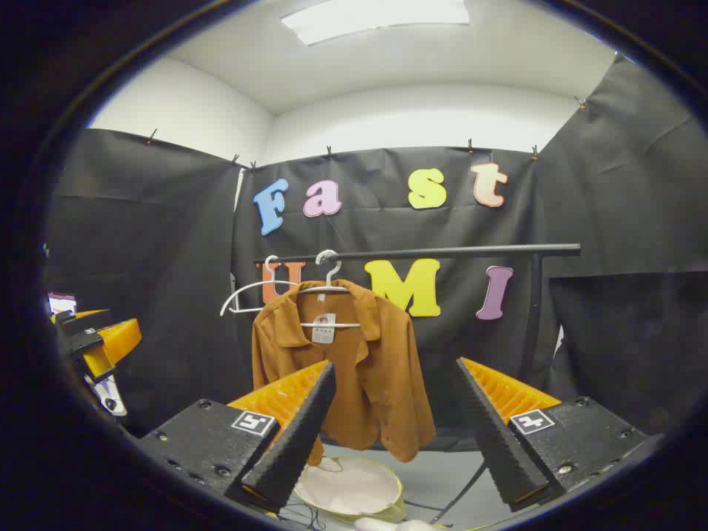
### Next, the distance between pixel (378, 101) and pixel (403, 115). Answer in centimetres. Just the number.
36

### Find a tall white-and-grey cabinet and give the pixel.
No tall white-and-grey cabinet visible

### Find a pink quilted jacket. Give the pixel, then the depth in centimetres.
Not visible

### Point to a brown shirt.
(354, 369)

